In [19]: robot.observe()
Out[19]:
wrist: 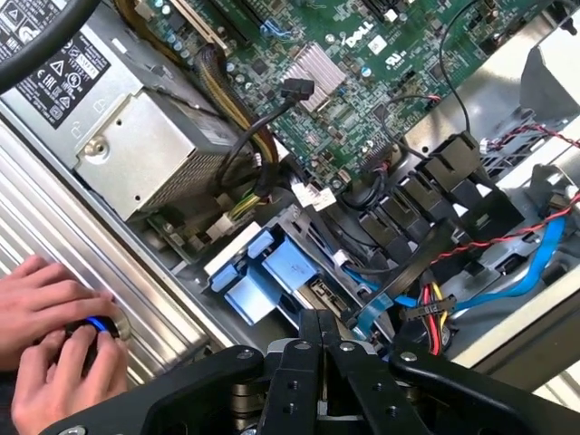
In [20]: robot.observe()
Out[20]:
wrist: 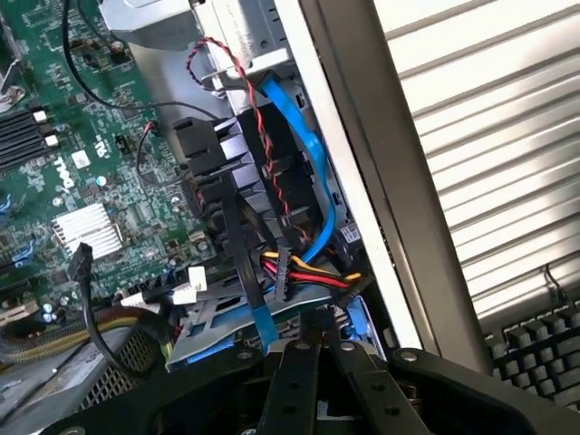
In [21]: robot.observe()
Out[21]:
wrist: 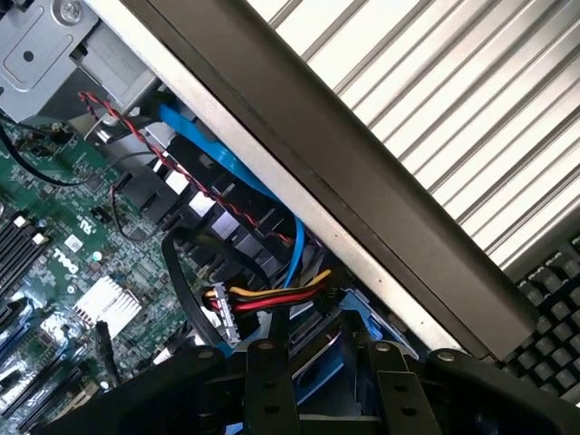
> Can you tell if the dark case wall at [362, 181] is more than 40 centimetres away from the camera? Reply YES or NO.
NO.
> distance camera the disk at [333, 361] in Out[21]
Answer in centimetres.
21.4
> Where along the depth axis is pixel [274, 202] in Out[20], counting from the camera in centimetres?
24.2
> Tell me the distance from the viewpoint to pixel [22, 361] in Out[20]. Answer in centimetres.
23.8
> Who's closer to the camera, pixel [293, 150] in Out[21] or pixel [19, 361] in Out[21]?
pixel [293, 150] in Out[21]
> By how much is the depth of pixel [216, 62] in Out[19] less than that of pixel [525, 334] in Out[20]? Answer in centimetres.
8.9
